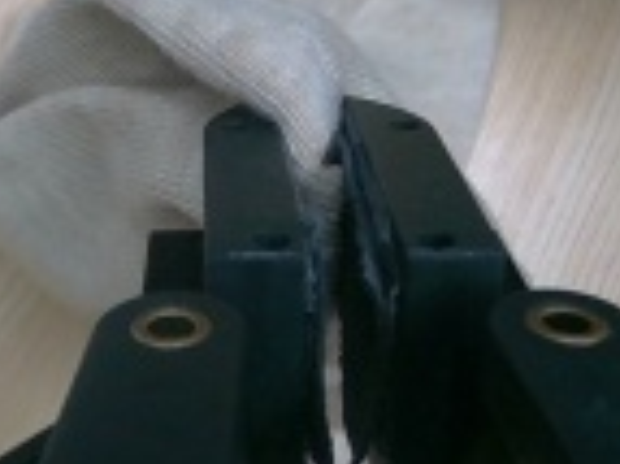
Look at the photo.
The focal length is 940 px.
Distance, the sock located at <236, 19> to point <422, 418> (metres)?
0.059

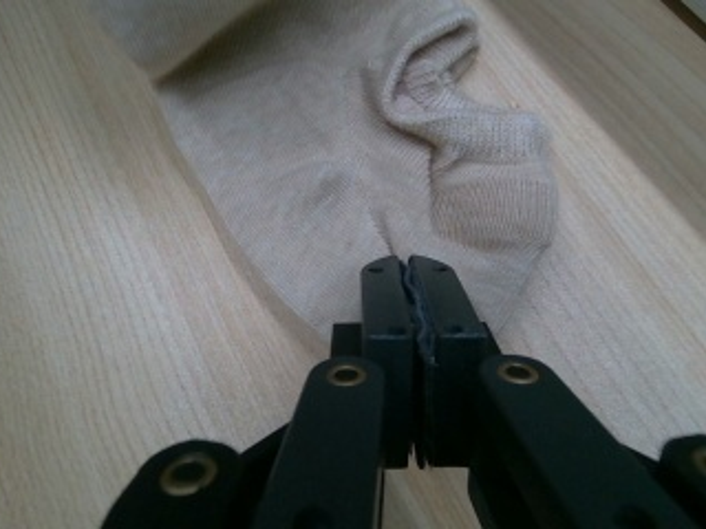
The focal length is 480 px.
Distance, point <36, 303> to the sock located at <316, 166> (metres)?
0.078

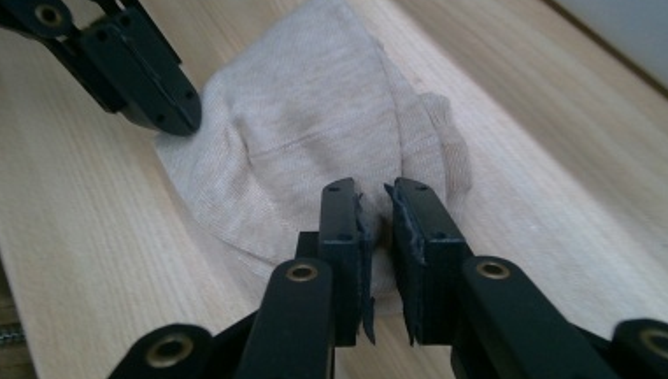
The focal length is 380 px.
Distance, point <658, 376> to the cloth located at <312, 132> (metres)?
0.080

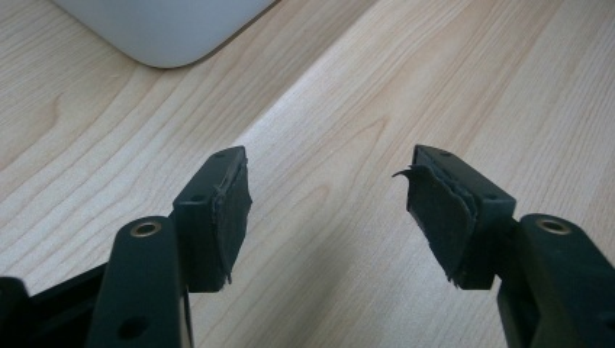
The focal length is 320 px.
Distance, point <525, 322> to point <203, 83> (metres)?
0.161

